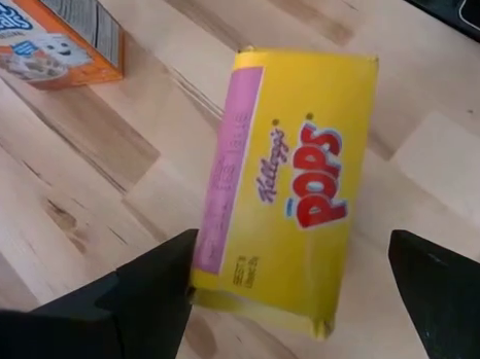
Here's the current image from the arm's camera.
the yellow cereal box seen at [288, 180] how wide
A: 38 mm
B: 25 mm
A
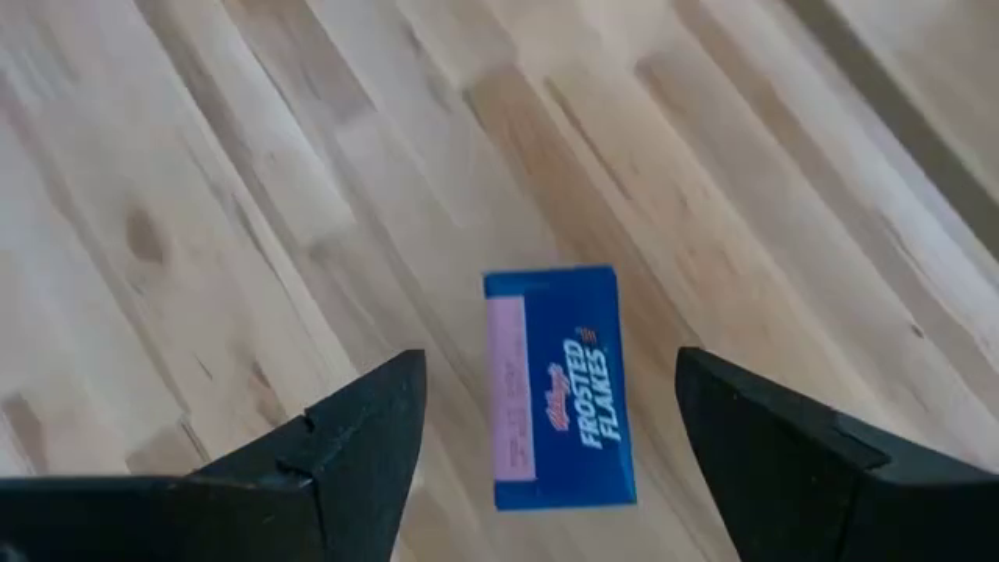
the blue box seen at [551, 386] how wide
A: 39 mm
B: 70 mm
A
